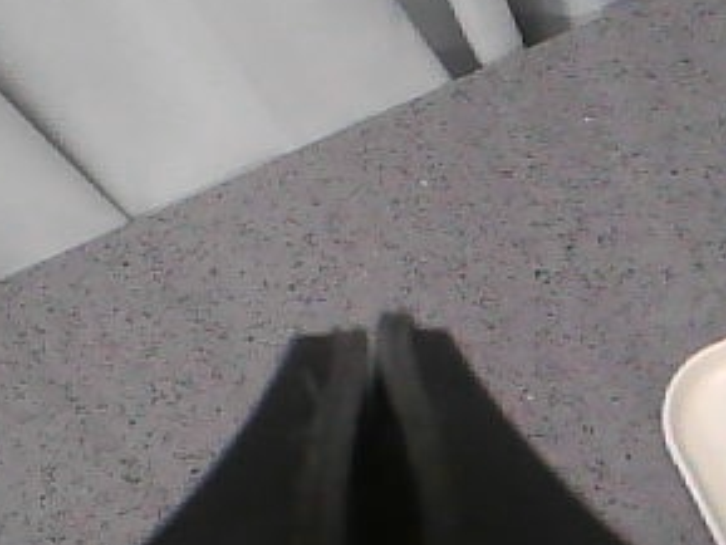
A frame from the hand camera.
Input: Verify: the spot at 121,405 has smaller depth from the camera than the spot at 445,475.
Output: No.
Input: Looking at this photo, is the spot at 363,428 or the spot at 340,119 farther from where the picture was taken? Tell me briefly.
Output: the spot at 340,119
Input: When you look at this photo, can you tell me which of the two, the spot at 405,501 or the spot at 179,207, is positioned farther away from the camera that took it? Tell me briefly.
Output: That's the spot at 179,207.
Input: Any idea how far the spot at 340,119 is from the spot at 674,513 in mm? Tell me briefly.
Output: About 275 millimeters.
